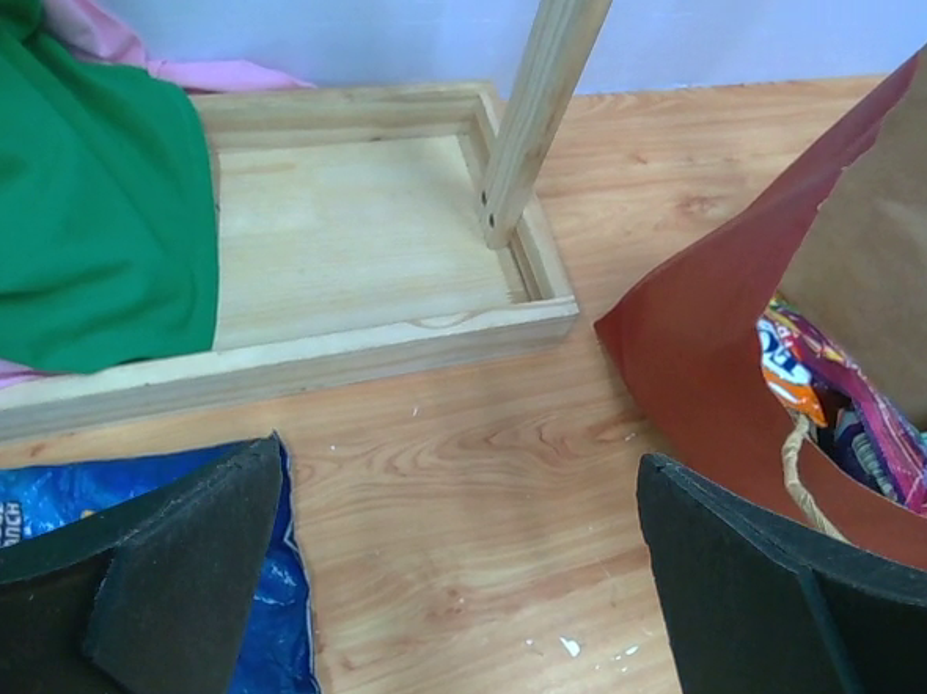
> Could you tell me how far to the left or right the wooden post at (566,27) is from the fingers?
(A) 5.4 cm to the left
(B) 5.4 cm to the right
(B)
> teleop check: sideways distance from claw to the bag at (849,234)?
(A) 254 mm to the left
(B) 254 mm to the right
(B)
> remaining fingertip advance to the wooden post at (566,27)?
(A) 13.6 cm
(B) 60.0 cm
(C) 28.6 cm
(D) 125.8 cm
(C)
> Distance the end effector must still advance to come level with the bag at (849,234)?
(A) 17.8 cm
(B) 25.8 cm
(B)
